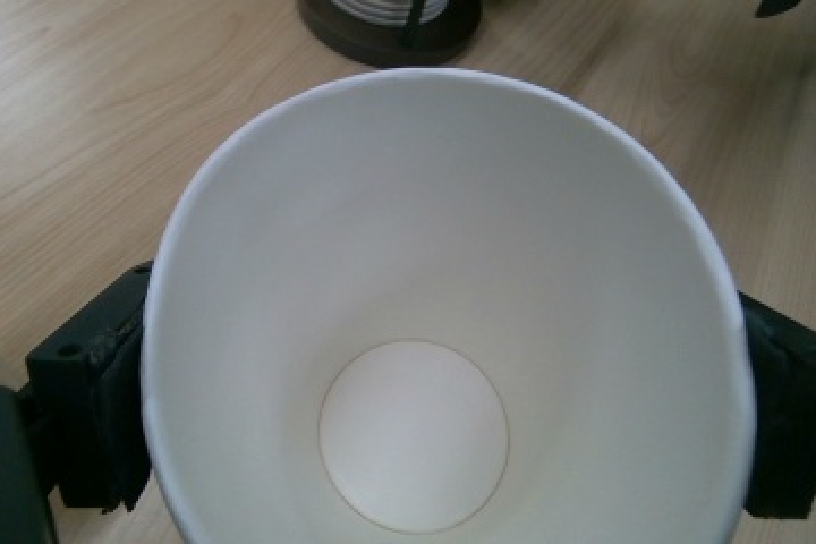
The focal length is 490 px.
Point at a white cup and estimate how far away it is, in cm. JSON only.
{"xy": [447, 368], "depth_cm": 14.1}
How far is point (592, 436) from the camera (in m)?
0.088
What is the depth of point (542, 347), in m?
0.106
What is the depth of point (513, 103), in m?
0.088
